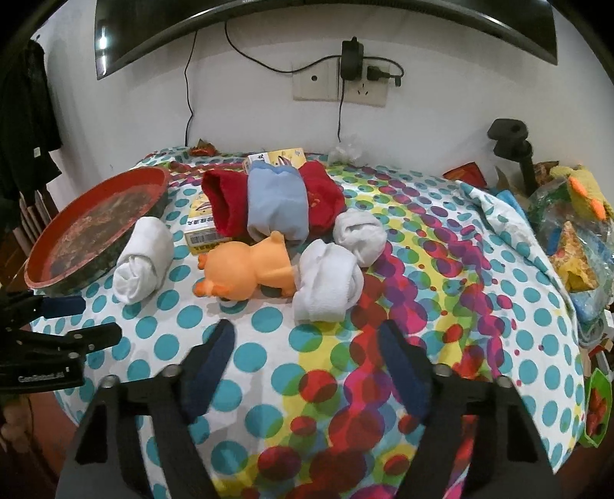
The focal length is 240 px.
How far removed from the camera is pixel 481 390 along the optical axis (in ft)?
0.184

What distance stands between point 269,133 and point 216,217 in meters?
0.311

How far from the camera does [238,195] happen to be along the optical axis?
20.4 cm

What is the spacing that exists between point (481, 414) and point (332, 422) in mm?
96

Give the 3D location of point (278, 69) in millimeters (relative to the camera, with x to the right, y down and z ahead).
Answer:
(-51, -349, 326)

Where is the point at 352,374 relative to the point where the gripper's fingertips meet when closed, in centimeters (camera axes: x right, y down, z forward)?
(3.0, 4.2, 1.7)

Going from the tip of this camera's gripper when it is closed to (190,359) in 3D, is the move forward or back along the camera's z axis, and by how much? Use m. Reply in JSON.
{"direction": "back", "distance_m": 0.054}

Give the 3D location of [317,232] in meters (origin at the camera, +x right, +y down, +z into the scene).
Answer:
(0.011, -0.028, 0.236)

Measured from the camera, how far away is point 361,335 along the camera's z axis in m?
0.169

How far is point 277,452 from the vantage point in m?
0.108

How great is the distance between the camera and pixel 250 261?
17.4 centimetres

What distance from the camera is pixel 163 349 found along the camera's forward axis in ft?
0.511

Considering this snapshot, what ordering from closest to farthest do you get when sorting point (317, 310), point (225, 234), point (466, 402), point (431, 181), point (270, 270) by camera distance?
point (466, 402) < point (317, 310) < point (270, 270) < point (225, 234) < point (431, 181)

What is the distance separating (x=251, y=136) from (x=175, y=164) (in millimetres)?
180

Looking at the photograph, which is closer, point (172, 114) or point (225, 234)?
point (225, 234)

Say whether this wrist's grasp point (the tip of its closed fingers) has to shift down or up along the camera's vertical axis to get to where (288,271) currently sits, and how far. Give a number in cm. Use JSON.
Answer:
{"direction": "up", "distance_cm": 2.8}

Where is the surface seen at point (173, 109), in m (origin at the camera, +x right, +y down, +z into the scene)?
(-0.328, -0.371, 0.423)

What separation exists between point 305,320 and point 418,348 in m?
0.108

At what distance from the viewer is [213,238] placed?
22.8 cm

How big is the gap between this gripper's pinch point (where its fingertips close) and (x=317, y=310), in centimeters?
2.5

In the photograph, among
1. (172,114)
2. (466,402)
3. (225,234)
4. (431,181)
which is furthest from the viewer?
(172,114)

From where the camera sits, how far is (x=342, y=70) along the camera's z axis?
0.267 meters

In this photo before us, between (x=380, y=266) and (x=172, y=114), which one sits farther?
(x=172, y=114)

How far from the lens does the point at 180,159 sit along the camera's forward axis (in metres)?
0.453

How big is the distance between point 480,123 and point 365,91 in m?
0.220

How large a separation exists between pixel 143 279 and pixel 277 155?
225 millimetres
